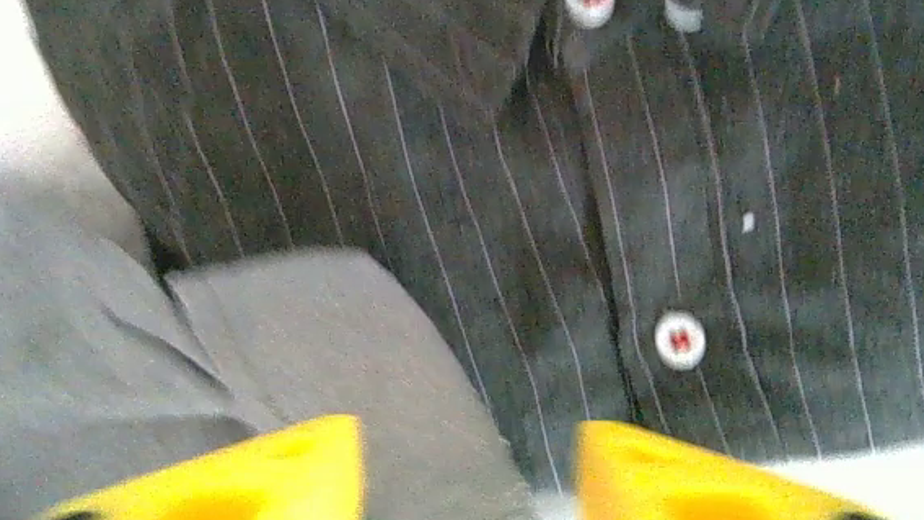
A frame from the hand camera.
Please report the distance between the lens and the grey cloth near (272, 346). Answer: 12.9 centimetres
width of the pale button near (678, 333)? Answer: 1.1 centimetres
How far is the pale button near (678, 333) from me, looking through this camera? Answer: 14.7 centimetres
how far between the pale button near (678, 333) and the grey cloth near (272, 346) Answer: 9.0 centimetres
